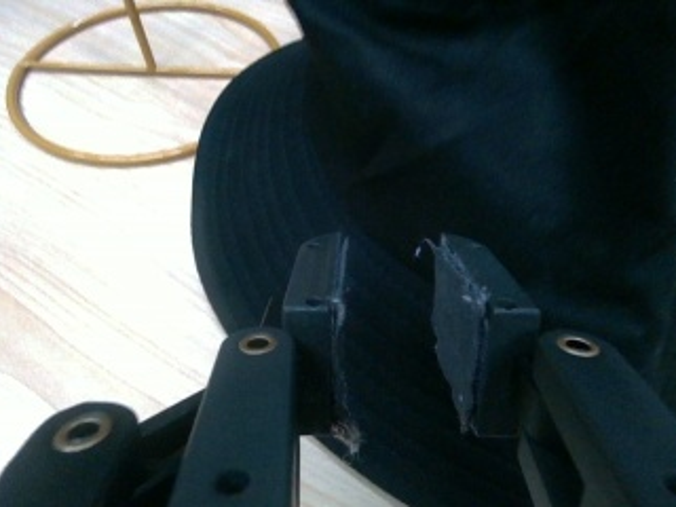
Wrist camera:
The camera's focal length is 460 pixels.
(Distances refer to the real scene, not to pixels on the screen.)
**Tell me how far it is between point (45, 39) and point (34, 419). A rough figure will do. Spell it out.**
twenty-six centimetres

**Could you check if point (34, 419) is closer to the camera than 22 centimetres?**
yes

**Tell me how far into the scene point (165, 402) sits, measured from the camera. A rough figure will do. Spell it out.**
seventeen centimetres

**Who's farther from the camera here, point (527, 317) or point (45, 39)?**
point (45, 39)

